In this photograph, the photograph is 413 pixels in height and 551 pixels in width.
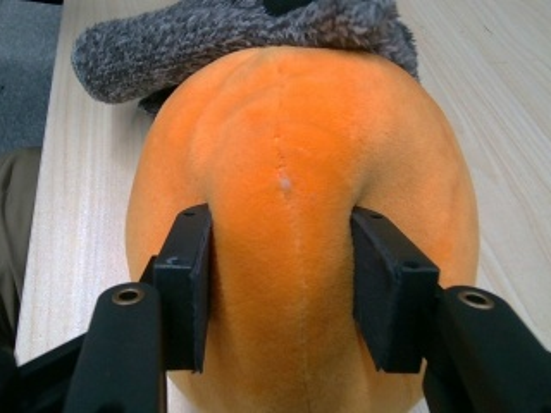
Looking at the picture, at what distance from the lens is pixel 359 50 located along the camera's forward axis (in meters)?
0.124

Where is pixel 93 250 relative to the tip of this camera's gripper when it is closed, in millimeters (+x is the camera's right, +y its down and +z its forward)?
(-85, 14, 58)

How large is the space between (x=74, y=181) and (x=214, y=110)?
0.433 ft

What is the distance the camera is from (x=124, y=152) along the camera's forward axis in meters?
0.206

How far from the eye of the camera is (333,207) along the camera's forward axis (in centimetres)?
8.2

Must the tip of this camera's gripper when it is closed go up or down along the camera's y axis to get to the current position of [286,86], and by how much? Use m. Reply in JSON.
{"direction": "up", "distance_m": 0.036}

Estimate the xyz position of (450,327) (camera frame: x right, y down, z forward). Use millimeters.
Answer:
(28, 19, 62)

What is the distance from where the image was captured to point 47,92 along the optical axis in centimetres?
111.2

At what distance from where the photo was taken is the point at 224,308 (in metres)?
0.080

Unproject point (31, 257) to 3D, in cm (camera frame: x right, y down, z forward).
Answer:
(-11.3, 2.4, 16.4)

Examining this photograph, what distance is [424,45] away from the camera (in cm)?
30.8

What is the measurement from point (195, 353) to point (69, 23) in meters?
0.287

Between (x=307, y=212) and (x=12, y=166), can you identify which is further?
(x=12, y=166)

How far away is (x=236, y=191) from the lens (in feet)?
0.265

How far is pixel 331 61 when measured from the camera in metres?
0.103

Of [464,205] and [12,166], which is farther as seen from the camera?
[12,166]

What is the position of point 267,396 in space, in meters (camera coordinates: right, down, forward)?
(-0.002, 0.040, 0.079)

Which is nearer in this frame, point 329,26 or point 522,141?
point 329,26

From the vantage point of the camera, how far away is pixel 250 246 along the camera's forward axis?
0.078m

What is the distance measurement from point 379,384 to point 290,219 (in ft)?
0.144

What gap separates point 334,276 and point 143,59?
13.8cm

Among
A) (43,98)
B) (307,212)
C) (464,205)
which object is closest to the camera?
(307,212)

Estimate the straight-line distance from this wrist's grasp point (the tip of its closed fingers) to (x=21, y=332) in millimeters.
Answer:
119

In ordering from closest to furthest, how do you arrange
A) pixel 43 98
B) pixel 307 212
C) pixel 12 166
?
pixel 307 212 < pixel 12 166 < pixel 43 98

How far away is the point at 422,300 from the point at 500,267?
160mm

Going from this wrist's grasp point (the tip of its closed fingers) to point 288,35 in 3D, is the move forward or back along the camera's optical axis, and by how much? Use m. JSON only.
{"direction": "forward", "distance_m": 0.019}

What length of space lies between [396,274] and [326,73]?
0.057m
